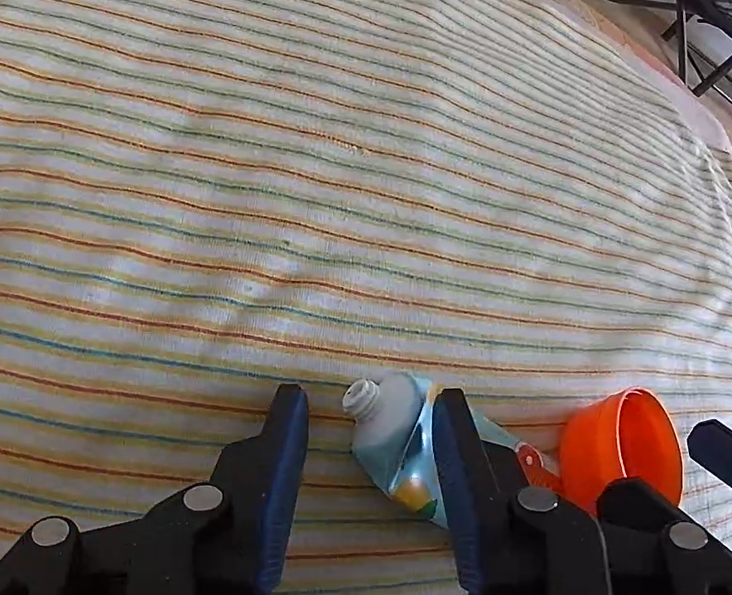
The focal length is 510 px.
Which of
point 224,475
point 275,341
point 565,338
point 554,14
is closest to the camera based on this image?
point 224,475

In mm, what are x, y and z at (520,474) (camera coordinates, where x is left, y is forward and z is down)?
(-28, 87, 33)

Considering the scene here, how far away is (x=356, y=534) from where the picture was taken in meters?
0.118

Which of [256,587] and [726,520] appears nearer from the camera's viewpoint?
[256,587]

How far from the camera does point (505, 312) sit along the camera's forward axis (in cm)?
16.4

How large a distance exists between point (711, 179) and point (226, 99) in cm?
32.0

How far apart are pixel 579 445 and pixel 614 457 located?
0.014m

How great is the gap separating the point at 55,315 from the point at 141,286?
2.4 centimetres

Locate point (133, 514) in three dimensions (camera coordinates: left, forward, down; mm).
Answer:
(52, 99, 49)

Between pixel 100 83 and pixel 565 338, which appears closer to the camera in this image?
pixel 100 83

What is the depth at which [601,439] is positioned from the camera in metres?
0.134

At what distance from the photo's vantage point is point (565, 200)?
0.658 feet

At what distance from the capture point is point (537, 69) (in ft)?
0.772

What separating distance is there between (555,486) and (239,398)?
97 mm

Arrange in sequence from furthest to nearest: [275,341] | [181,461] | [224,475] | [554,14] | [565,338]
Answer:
1. [554,14]
2. [565,338]
3. [275,341]
4. [181,461]
5. [224,475]

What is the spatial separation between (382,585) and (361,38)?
0.189 metres

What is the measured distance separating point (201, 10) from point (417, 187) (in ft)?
0.339

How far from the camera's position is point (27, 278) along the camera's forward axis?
0.106 meters

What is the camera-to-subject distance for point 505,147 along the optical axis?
196 mm

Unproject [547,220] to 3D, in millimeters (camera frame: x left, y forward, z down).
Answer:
(-72, 191, -30)

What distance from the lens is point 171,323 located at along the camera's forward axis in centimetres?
11.9

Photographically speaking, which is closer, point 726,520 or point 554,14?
point 726,520

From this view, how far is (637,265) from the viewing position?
0.680ft
